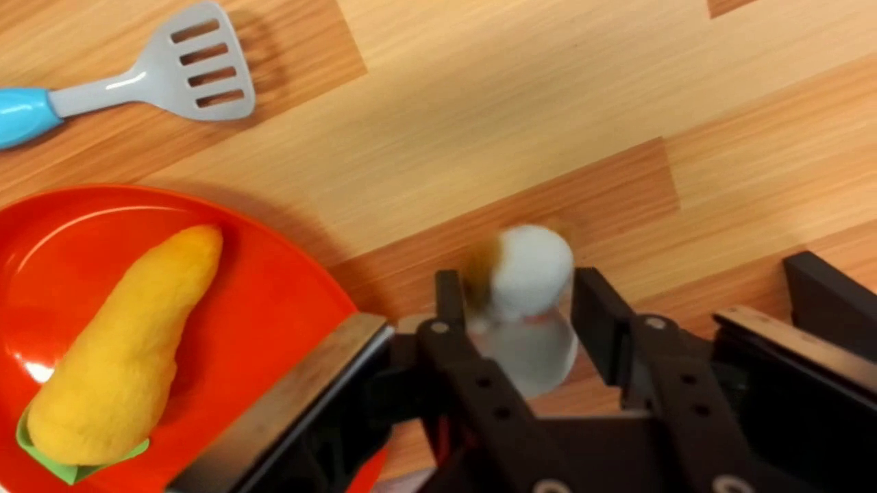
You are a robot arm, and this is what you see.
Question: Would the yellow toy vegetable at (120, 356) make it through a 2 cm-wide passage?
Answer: no

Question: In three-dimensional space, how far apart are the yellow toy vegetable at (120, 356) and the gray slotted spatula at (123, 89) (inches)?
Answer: Close to 4 in.

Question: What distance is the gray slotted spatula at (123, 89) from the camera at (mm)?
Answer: 172 mm or so.

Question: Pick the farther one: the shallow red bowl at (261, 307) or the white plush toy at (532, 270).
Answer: The shallow red bowl, I'd say.

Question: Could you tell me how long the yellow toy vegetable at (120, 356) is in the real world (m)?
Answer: Somewhere around 0.10 m.

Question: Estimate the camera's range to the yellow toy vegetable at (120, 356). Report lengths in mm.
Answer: Somewhere near 177 mm.

